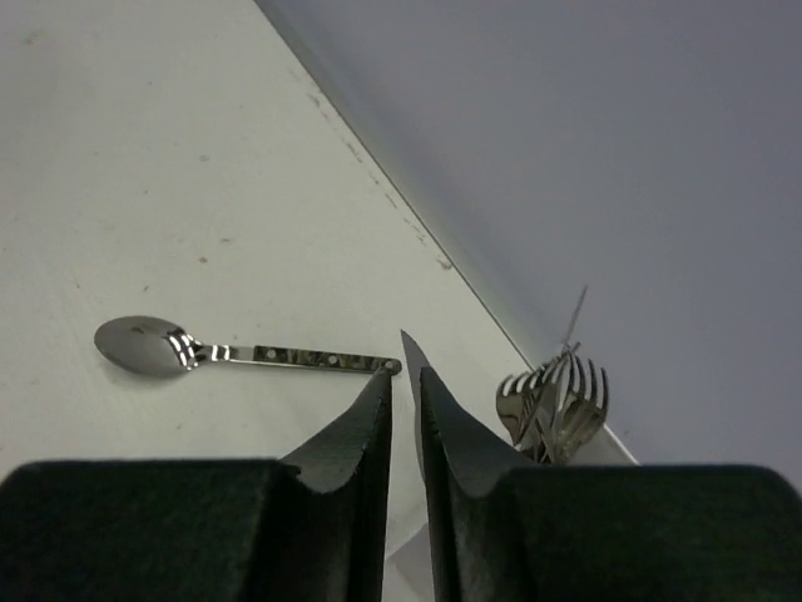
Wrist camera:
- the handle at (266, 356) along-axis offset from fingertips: 121 mm
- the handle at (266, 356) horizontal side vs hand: left
